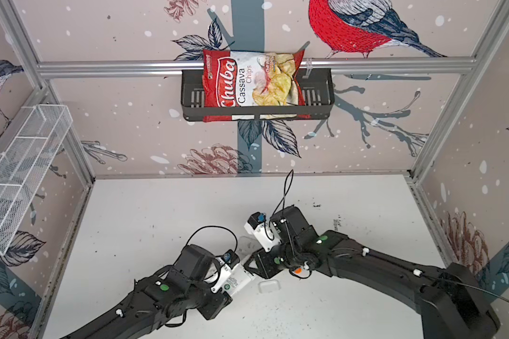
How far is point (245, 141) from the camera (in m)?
1.186
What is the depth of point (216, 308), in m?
0.735
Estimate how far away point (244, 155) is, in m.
1.230
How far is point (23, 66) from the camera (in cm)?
91.9
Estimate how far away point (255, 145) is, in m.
1.199
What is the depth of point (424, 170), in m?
1.235
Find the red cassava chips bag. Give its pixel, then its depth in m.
(232, 79), 0.885 m
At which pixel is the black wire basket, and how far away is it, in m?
(319, 92), 0.960 m
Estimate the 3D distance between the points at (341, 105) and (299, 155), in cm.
22.9
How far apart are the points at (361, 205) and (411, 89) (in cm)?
38.6
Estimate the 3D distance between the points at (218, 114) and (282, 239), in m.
0.393
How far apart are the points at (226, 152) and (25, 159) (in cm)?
61.2
